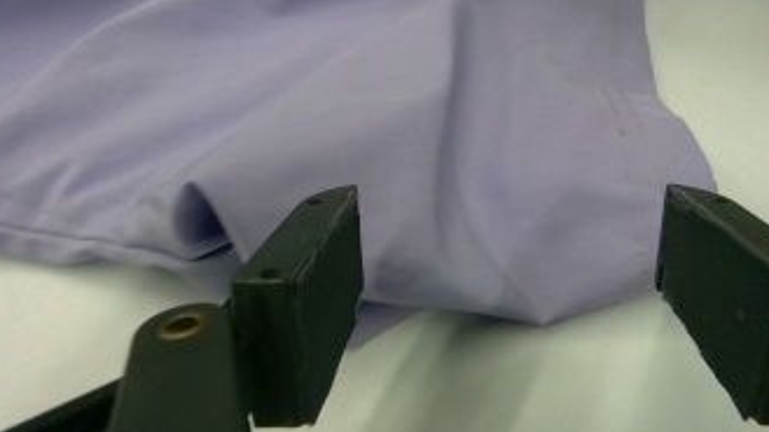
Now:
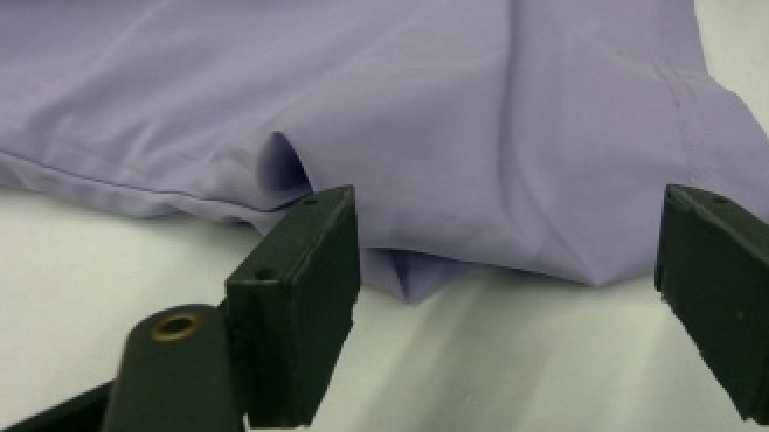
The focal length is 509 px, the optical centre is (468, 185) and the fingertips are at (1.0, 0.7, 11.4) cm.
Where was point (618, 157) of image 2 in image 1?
[562, 189]
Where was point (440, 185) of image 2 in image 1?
[372, 228]
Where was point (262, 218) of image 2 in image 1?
[187, 267]
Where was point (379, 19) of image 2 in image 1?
[324, 46]
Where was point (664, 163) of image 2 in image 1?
[608, 194]
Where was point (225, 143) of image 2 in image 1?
[151, 184]
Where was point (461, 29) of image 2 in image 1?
[403, 57]
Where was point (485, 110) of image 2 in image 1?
[423, 145]
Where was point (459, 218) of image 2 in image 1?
[392, 262]
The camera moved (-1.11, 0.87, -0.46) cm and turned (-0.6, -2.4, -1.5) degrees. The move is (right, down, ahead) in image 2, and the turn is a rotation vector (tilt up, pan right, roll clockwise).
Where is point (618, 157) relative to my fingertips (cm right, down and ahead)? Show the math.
In image 1: (562, 189)
Lens distortion: small
Corrected for the turn = (562, 189) rotated by (0.6, 2.4, 1.5) degrees = (584, 186)
Shift in x = 584 - 618 = -34 px
Pixels from centre = 584 - 468 = 116 px
Depth = (focal length * move right - pixels from centre * move ahead) / shift = (509 * (-1.11) - 116 * (-0.46)) / (-34) = (-564.99 - (-53.36)) / (-34) = -511.63 / (-34) = 15.0 cm
Right of the camera = (x - centre x) * depth / focal length = (618 - 468) * 15.0 / 509 = 4.4 cm
Down from the camera = (y - centre y) * depth / focal length = (157 - 185) * 15.0 / 509 = -0.8 cm
Offset = (right, down, depth) - fingertips = (4.4, -0.8, 15.0) - (1.0, 0.7, 11.4) = (3.4, -1.5, 3.6) cm
Would closing now pinch that exact spot? no
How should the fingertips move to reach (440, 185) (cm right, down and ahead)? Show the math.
In image 1: (372, 228)
Lens distortion: small
Corrected for the turn = (372, 228) rotated by (0.6, 2.4, 1.5) degrees = (393, 220)
Shift in x = 393 - 440 = -47 px
Pixels from centre = 393 - 468 = -75 px
Depth = (focal length * move right - pixels from centre * move ahead) / shift = (509 * (-1.11) - (-75) * (-0.46)) / (-47) = (-564.99 - 34.5) / (-47) = -599.49 / (-47) = 12.8 cm
Right of the camera = (x - centre x) * depth / focal length = (440 - 468) * 12.8 / 509 = -0.7 cm
Down from the camera = (y - centre y) * depth / focal length = (185 - 185) * 12.8 / 509 = 0.0 cm
Offset = (right, down, depth) - fingertips = (-0.7, 0.0, 12.8) - (1.0, 0.7, 11.4) = (-1.7, -0.7, 1.4) cm
Would closing now pinch that exact spot? no
